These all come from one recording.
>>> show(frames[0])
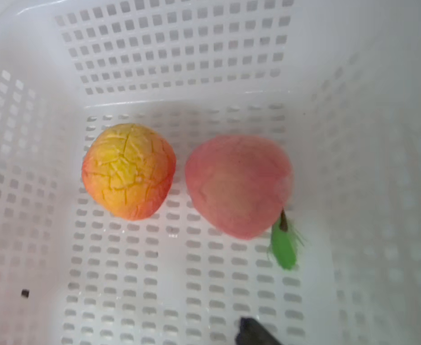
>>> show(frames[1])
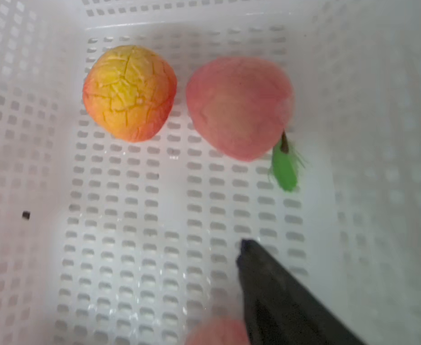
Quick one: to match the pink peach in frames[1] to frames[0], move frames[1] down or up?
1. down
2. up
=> 1
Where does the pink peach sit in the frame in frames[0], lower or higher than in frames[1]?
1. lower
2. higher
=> 1
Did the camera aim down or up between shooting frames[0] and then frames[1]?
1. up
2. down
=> 2
